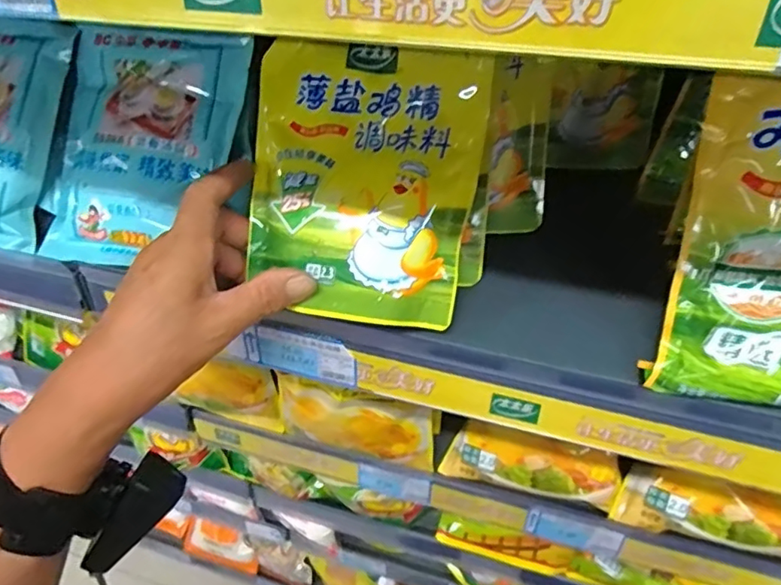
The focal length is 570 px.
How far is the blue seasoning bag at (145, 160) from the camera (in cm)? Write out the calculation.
Edges: (172, 32), (120, 266)
Actual size ~ 18.1 cm
Size in the image = sqrt((172 - 120)**2 + (266 - 32)**2) = 240 px
Distance from the camera = focal length * actual size / size in the image = 570 * 18.1 / 240 = 43.0 cm
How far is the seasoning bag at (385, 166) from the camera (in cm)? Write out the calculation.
Edges: (380, 45), (352, 321)
Actual size ~ 17.0 cm
Size in the image = sqrt((380 - 352)**2 + (321 - 45)**2) = 277 px
Distance from the camera = focal length * actual size / size in the image = 570 * 17.0 / 277 = 35.0 cm
